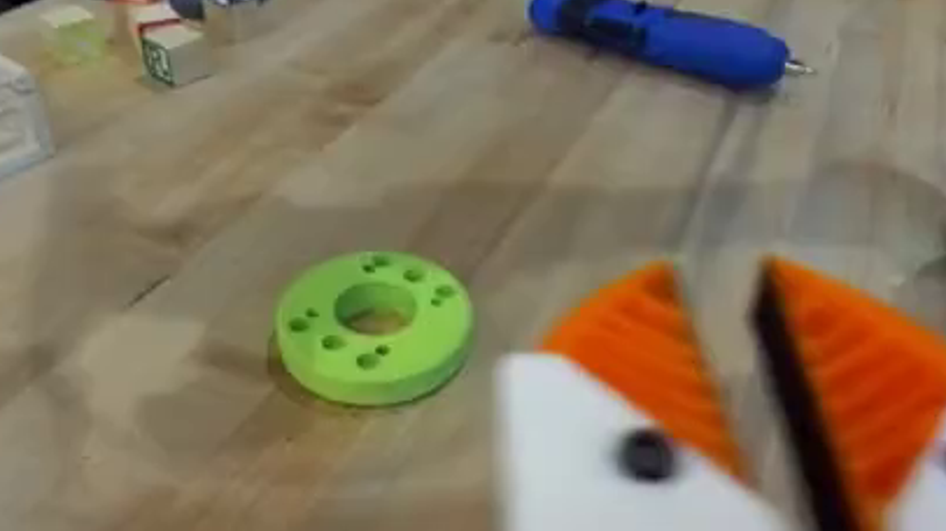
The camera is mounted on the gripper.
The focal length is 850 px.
The true width of the lime-green disc seen at (376, 308) is 0.087 metres.
The distance from the camera to the blue screwdriver seen at (728, 52) is 0.623 metres.
